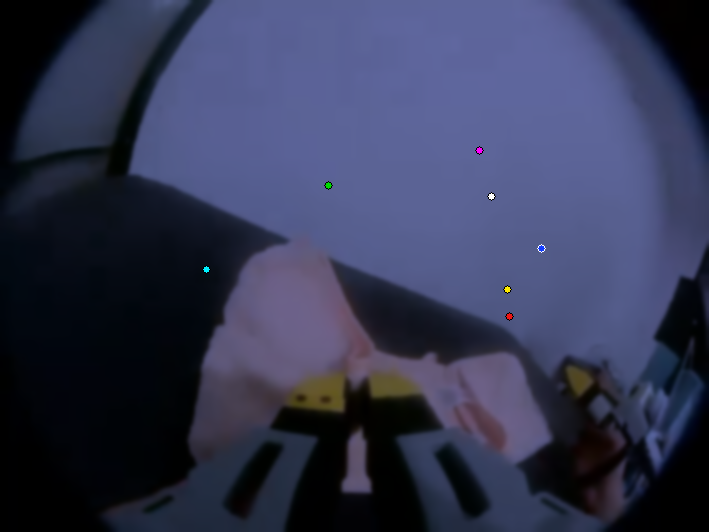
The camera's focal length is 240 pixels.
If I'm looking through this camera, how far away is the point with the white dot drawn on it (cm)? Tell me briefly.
Roughly 47.5 centimetres from the viewpoint.

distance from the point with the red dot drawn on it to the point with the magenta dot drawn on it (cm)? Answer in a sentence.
I'd say 51.1 centimetres.

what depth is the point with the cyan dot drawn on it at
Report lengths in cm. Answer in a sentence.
Its depth is about 25.0 centimetres.

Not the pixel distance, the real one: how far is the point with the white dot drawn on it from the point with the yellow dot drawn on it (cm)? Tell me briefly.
Somewhere around 28.6 centimetres.

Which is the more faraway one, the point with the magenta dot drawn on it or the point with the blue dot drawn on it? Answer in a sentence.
The point with the blue dot drawn on it sits farther back.

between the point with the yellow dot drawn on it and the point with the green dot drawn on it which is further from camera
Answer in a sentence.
That would be the point with the yellow dot drawn on it.

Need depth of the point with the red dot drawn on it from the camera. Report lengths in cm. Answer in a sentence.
The depth is 63.1 centimetres.

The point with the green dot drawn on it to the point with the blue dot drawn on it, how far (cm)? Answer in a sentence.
It comes to 61.3 centimetres.

